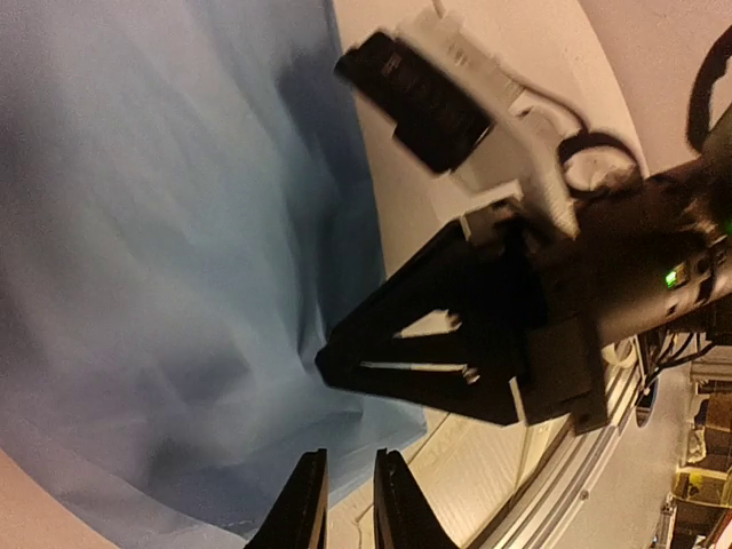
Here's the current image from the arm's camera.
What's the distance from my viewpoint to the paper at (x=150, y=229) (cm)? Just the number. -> 14.0
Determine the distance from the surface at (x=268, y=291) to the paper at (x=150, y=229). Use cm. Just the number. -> 5.7
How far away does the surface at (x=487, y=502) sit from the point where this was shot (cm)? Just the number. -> 23.6
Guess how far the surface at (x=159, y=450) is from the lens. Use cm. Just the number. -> 13.6
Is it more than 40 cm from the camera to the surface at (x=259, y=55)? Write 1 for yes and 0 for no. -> 0
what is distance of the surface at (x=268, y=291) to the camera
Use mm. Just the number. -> 165
